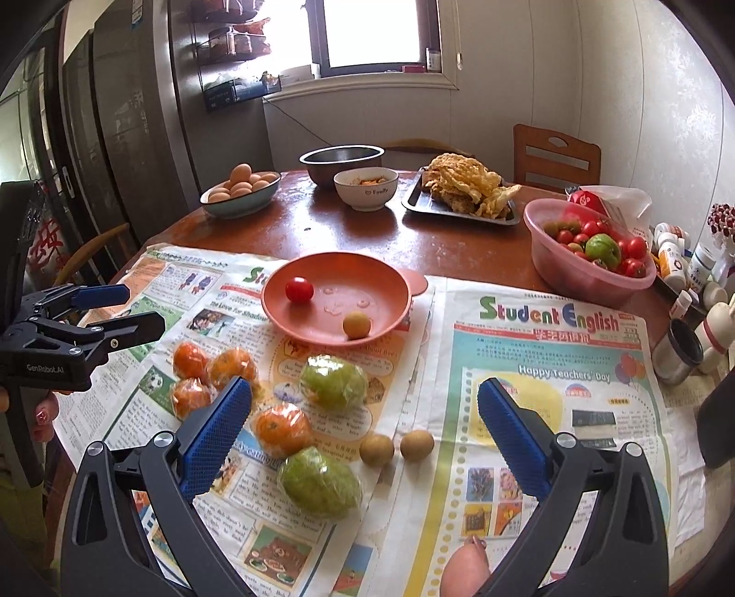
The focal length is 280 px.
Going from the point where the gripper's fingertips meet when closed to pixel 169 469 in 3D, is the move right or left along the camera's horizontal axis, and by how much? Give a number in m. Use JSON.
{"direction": "left", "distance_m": 0.053}

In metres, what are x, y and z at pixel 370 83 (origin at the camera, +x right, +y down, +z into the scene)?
(0.027, -0.972, 0.971)

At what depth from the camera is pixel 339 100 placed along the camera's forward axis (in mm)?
1044

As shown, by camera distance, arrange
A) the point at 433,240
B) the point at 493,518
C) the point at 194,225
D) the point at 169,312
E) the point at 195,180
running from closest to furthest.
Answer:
1. the point at 493,518
2. the point at 169,312
3. the point at 433,240
4. the point at 194,225
5. the point at 195,180

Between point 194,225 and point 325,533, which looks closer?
point 325,533

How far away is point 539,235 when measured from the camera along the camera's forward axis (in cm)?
26.8

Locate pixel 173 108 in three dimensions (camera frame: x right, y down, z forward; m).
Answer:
(-0.622, -0.635, 0.594)

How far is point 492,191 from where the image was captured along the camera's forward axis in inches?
16.99

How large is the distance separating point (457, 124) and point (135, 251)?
1.583m

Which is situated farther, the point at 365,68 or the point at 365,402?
the point at 365,68

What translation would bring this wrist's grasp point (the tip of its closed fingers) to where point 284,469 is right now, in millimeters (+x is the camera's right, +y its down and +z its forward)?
(-50, 65, 17)

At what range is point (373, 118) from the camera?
1.088m

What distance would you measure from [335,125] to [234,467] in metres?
1.354

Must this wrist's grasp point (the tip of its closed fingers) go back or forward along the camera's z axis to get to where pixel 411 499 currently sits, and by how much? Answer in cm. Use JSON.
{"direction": "forward", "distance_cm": 2.5}

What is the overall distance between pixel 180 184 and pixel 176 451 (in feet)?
3.234

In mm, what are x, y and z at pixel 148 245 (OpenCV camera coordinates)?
(-472, -126, 476)

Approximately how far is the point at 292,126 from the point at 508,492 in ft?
4.830

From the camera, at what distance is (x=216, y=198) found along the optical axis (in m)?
0.494

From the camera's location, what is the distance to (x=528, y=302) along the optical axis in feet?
0.889

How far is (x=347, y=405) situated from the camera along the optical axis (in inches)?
7.41

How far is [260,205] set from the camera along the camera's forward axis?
0.525m

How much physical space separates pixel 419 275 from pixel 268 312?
0.520 feet

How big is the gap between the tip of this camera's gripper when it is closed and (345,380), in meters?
0.067

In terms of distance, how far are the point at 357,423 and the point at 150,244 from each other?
0.578 meters

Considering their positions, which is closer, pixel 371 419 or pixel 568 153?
pixel 371 419

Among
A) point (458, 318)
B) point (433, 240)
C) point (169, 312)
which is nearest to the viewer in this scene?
point (458, 318)

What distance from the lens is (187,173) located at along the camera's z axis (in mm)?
756
